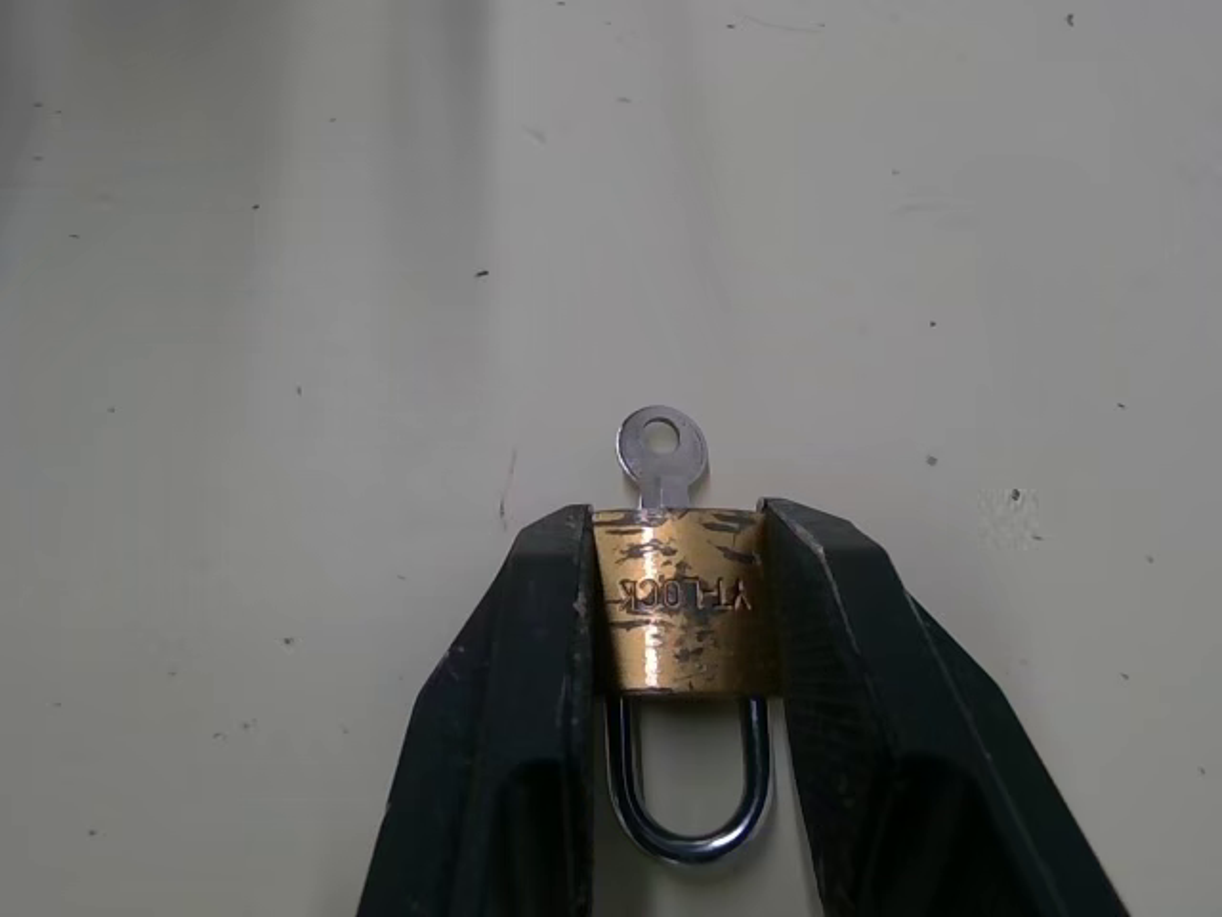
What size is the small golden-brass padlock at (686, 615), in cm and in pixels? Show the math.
Real size ≈ 2.2 cm
Opposite edges: (684, 509), (689, 697)
Apparent size = √((689 − 684)² + (697 − 509)²) = 188 px
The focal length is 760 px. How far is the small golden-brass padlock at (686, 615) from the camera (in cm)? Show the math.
Distance = focal length × real size ÷ apparent size = 760 × 2.2 ÷ 188 = 8.9 cm
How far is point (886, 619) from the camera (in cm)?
7.0
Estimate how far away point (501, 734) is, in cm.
6.3
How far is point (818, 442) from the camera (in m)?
0.11
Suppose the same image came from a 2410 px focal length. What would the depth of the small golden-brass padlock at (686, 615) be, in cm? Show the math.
Distance = focal length × real size ÷ apparent size = 2410 × 2.2 ÷ 188 = 28.2 cm
